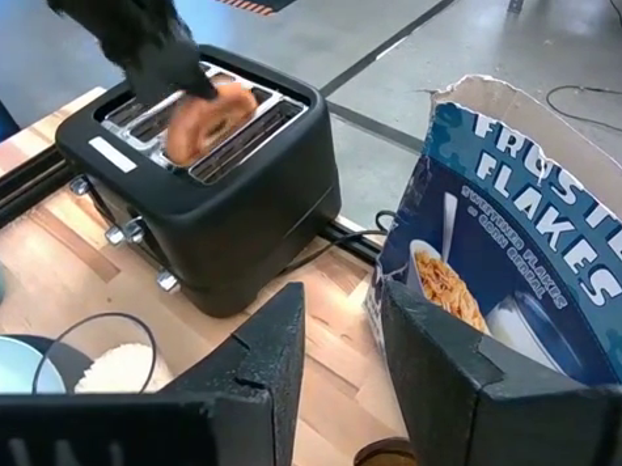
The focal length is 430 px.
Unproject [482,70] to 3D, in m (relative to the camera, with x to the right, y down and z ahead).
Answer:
(0.908, -0.863, 2.259)

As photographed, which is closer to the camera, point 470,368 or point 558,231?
point 470,368

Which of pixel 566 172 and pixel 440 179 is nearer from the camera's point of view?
pixel 566 172

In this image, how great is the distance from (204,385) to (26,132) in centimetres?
83.4

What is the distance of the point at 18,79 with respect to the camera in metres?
2.576

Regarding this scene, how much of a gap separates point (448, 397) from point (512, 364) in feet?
0.037

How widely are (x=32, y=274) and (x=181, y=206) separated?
30.9 centimetres

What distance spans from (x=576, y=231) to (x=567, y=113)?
212.3cm

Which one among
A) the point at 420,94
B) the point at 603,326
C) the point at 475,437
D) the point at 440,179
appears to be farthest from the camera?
the point at 420,94

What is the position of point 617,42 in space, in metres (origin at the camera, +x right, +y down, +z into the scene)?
(1.658, -1.031, 2.291)

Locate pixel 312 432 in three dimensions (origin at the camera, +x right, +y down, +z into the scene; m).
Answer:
(0.001, 0.185, 0.398)

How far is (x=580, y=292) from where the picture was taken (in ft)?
0.731

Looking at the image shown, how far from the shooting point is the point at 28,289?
524 millimetres

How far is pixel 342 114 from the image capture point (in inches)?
83.77

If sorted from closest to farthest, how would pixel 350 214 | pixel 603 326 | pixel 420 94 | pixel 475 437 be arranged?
pixel 475 437, pixel 603 326, pixel 350 214, pixel 420 94

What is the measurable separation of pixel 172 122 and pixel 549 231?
1.087ft

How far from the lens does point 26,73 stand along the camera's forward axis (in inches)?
102.93

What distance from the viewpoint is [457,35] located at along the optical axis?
2497mm

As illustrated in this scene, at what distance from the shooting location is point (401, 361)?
90 millimetres

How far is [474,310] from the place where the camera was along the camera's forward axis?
29.5cm

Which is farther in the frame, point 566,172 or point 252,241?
point 252,241

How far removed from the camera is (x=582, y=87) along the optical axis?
6.839 ft

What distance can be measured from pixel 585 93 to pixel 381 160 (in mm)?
1090
